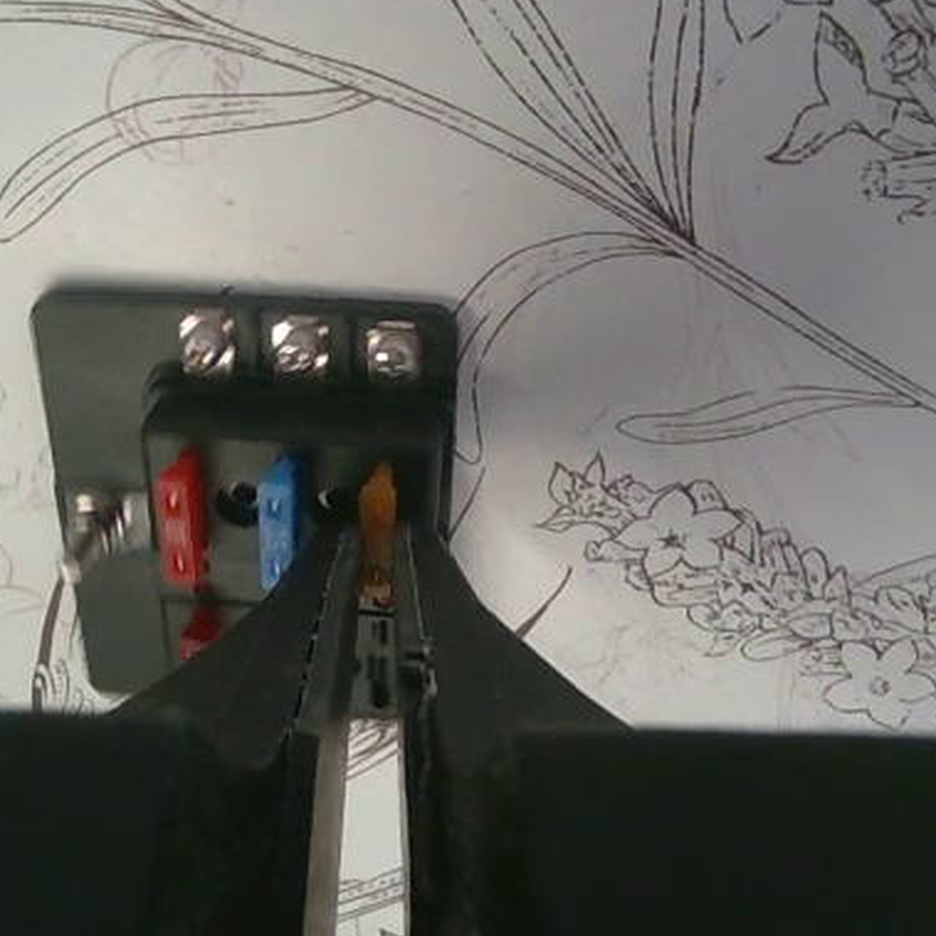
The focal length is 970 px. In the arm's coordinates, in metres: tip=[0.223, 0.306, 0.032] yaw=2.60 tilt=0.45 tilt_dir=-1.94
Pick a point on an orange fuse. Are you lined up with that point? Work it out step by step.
Orange fuse: at (381, 500)
Where the gripper would land: (356, 513)
Offset right in the image ≈ 0.005 m
Offset up in the image ≈ 0.005 m
Image right, in the arm's axes = (cos(yaw), sin(yaw)) = (cos(2.60), sin(2.60)) = (-0.857, 0.516)
Image up, in the arm's axes = (-sin(yaw), cos(yaw)) = (-0.516, -0.857)
Move = offset right * image right + offset up * image up = 0.005 * (-0.857, 0.516) + 0.005 * (-0.516, -0.857) = (-0.007, -0.002) m
Target = tip + move = (0.223, 0.306) + (-0.007, -0.002) = (0.216, 0.304) m
Distance to move = sqrt((-0.007)^2 + (-0.002)^2) = 0.007 m
Lined up (within 0.02 m)? 0.007 < 0.02, so yes
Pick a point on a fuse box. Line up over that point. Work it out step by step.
Fuse box: at (238, 354)
Where the gripper would land: (356, 513)
Offset right in the image ≈ -0.020 m
Offset up in the image ≈ 0.023 m
Image right, in the arm's axes = (cos(yaw), sin(yaw)) = (cos(2.60), sin(2.60)) = (-0.857, 0.516)
Image up, in the arm's axes = (-sin(yaw), cos(yaw)) = (-0.516, -0.857)
Move = offset right * image right + offset up * image up = -0.020 * (-0.857, 0.516) + 0.023 * (-0.516, -0.857) = (0.005, -0.030) m
Target = tip + move = (0.223, 0.306) + (0.005, -0.030) = (0.228, 0.276) m
Distance to move = sqrt(0.005^2 + (-0.030)^2) = 0.030 m
Already lined up (within 0.02 m)? 0.030 >= 0.02, so no
